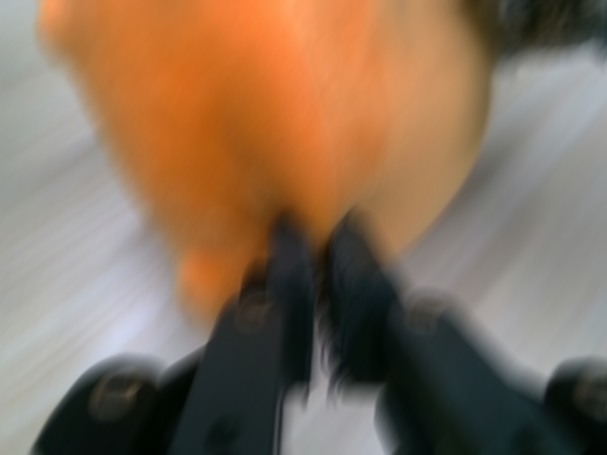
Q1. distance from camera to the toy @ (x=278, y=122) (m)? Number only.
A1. 0.103

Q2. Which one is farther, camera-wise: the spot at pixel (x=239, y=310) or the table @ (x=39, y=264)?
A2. table @ (x=39, y=264)

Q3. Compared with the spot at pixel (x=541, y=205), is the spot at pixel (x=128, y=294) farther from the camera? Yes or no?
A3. no

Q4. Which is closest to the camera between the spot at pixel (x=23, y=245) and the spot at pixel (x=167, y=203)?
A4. spot at pixel (x=167, y=203)

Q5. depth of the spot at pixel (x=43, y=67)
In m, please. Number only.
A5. 0.221

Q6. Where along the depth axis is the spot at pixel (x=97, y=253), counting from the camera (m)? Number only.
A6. 0.164

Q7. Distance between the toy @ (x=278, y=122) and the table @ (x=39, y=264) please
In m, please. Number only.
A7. 0.121

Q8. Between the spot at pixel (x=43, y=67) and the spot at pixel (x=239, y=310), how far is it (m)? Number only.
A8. 0.226

